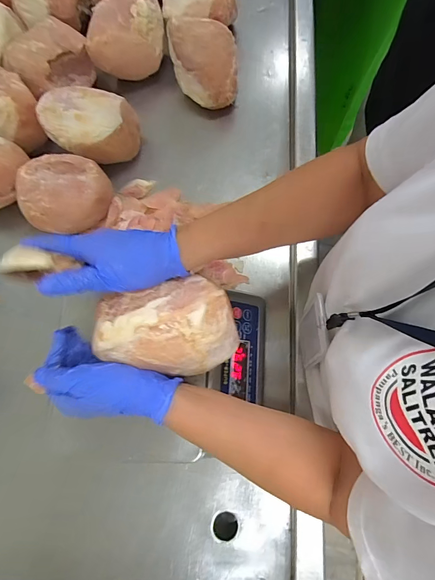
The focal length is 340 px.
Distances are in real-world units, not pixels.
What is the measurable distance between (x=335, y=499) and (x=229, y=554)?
10.26 inches

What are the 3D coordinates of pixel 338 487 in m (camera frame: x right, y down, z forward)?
(0.112, 0.181, 0.295)

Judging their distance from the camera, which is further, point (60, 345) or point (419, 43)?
point (419, 43)

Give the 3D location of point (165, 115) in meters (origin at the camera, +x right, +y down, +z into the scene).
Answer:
(-0.091, -0.325, 0.674)

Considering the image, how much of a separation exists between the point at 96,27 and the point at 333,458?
0.75m

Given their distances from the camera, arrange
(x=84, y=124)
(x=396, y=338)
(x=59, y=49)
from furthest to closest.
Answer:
(x=59, y=49)
(x=84, y=124)
(x=396, y=338)

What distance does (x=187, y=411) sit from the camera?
0.34 m

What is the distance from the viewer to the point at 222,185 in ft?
2.03

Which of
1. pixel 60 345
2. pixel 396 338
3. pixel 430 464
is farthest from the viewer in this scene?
pixel 60 345

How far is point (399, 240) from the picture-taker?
226 mm

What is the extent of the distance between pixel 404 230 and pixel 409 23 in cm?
45.9

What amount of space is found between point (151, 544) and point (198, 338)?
338 mm

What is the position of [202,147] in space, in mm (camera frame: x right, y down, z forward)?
(-22, -260, 651)

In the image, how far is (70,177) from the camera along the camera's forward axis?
55.9cm

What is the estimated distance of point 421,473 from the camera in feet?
0.62

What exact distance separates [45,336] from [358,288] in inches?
21.11

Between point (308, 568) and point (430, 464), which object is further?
point (308, 568)

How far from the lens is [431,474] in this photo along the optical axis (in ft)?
0.60

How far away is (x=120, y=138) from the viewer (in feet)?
1.96

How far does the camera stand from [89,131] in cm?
58.1

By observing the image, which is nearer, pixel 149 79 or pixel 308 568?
pixel 308 568

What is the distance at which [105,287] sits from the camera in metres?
0.35

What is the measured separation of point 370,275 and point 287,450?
183mm
